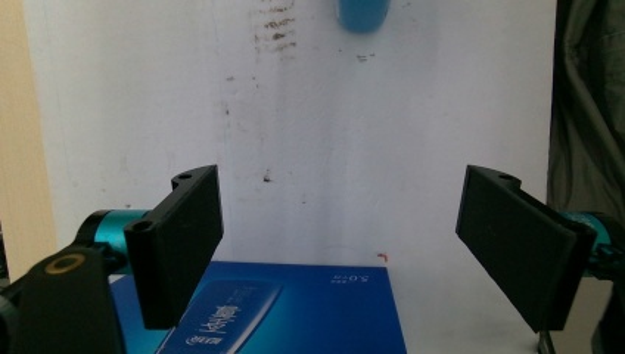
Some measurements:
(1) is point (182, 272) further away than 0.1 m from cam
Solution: no
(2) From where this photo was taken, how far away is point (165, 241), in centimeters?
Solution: ~6.8 cm
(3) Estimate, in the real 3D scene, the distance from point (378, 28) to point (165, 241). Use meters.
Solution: ~0.280 m
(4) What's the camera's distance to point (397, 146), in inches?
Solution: ~11.7 in
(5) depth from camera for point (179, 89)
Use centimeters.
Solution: ~31.6 cm
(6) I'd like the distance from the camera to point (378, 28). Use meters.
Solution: ~0.288 m
